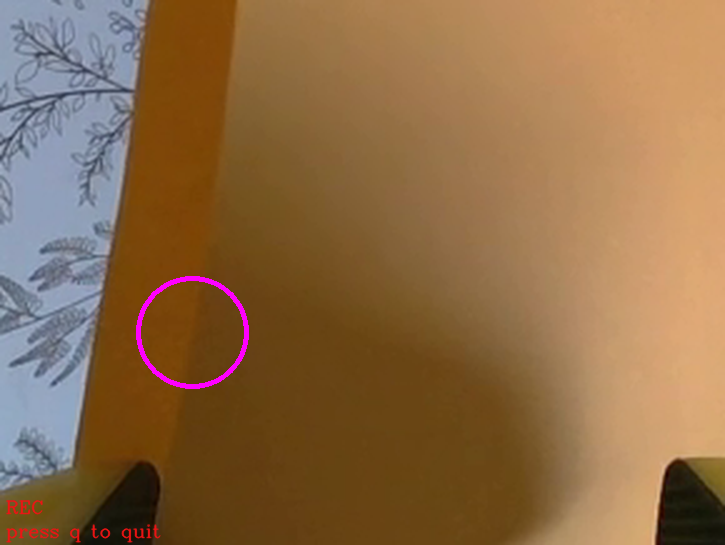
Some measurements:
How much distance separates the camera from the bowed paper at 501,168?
0.094 metres
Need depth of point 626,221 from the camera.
0.104 metres
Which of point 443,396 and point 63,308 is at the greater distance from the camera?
point 63,308
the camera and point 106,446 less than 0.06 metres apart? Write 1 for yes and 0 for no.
0
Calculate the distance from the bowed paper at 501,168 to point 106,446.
0.046 metres
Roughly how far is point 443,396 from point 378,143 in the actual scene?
0.026 metres
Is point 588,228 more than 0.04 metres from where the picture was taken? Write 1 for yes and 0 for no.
1
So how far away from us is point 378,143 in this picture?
0.088 metres
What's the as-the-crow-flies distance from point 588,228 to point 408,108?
0.025 metres
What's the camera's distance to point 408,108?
0.088 metres
